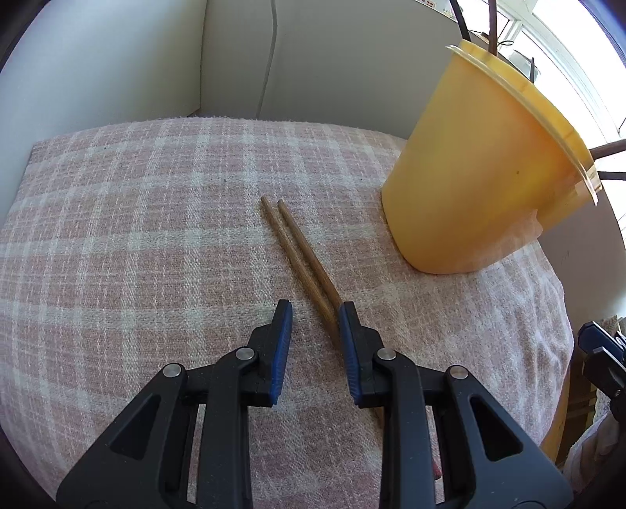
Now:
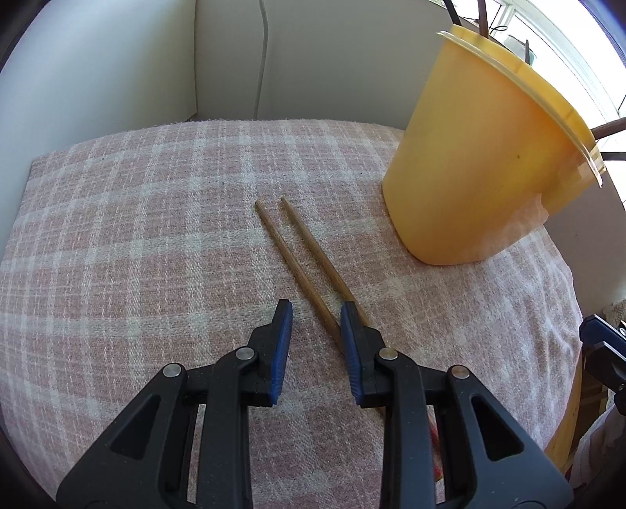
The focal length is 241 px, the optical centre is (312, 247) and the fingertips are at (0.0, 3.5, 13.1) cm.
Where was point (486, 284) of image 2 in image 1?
[479, 295]
